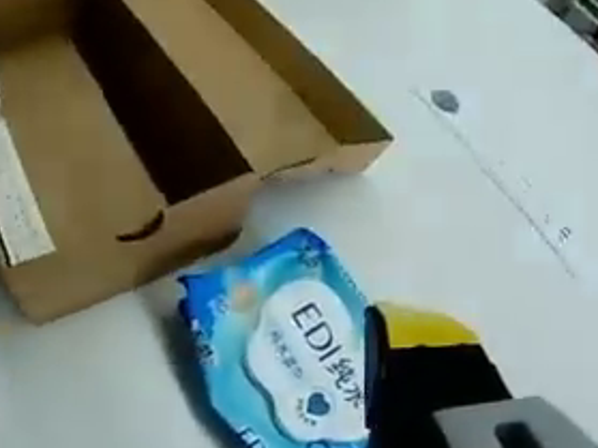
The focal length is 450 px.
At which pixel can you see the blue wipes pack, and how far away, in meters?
(296, 395), 0.255 meters

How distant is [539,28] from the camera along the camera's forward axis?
73.8 cm

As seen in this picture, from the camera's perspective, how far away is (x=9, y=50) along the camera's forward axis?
1.170 feet

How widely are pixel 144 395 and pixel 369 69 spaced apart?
409 mm

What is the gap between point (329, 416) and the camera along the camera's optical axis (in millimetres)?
255

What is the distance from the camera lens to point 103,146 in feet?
1.12

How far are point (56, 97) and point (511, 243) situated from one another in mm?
455

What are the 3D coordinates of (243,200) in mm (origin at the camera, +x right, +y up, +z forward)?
(-34, 15, 275)

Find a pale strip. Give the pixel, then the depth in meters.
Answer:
[1, 172], 0.234 meters

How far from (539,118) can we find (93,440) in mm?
610

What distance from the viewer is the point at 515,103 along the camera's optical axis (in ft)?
1.82

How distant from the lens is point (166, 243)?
258 mm

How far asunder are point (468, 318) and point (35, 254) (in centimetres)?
32.6

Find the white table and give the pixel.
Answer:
(558, 254)

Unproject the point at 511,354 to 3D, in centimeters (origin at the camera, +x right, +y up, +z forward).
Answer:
(18.9, -12.0, 35.3)

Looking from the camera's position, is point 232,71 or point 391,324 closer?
point 391,324

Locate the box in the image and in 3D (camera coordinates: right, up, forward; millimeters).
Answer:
[129, 114], at (-146, 93, 363)

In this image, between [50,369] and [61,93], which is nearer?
[50,369]

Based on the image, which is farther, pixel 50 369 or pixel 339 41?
pixel 339 41

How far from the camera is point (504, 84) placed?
57.2 centimetres

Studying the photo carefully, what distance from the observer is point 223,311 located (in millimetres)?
263
